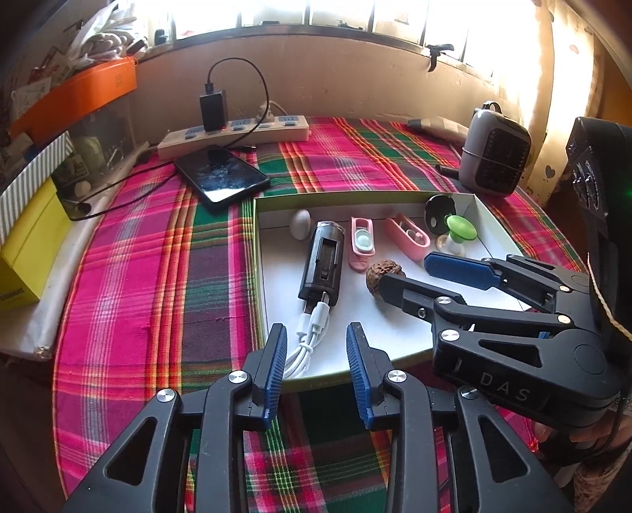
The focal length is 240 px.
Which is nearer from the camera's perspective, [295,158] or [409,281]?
[409,281]

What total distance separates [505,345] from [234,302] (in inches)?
6.55

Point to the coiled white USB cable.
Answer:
(308,347)

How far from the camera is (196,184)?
0.249 meters

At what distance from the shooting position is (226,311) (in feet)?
0.544

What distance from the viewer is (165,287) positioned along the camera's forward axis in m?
0.174

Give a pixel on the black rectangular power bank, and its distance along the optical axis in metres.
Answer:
[322, 263], 0.169 metres

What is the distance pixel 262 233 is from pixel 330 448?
0.178 meters

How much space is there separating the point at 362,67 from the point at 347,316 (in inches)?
21.06

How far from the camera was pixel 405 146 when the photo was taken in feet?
1.270

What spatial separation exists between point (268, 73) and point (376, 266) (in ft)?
1.551

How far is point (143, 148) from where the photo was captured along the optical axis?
14.52 inches

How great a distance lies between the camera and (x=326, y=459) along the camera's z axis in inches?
4.30

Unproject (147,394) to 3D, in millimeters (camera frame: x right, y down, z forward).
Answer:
(-114, 86, 120)

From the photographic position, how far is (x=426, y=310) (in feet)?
0.364

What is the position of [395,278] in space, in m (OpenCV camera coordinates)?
(0.045, 0.005, 0.133)

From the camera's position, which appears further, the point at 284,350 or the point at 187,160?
the point at 187,160

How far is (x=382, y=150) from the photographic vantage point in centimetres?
35.8

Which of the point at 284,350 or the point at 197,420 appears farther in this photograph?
the point at 284,350
